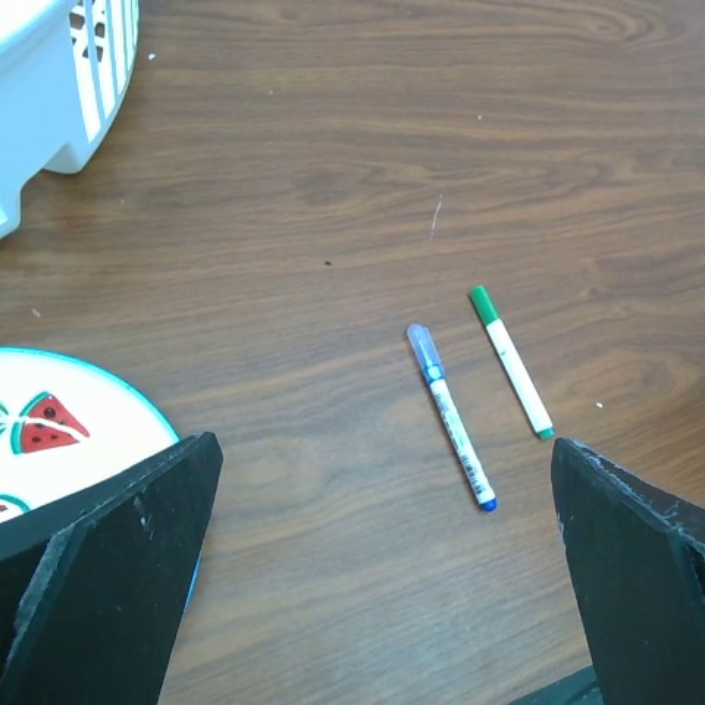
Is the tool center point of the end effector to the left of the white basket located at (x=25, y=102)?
No
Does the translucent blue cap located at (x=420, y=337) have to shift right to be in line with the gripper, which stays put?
No
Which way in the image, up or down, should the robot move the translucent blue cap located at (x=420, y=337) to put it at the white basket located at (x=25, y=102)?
Up
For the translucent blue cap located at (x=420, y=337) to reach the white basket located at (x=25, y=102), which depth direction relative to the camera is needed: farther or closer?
Closer
